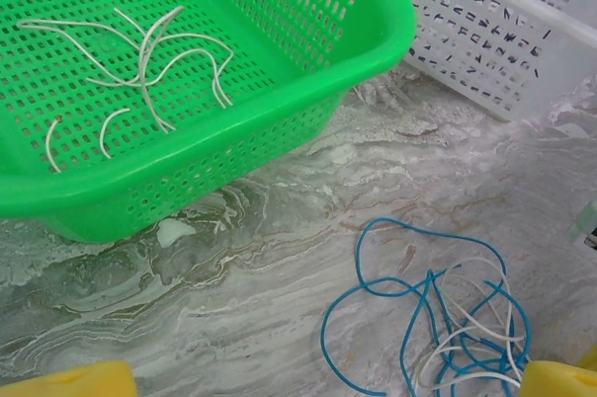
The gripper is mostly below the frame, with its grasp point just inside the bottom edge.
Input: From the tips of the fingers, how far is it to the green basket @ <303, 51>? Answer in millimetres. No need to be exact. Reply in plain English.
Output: About 264 mm.
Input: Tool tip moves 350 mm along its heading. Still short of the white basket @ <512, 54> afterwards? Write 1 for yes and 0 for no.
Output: 0
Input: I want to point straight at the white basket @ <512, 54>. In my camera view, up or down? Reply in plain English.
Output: Shift up.
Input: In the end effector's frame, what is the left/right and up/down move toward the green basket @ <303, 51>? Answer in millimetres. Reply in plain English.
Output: Move 17 mm left and 73 mm up.
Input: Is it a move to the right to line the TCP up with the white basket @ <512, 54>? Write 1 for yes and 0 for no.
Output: 1
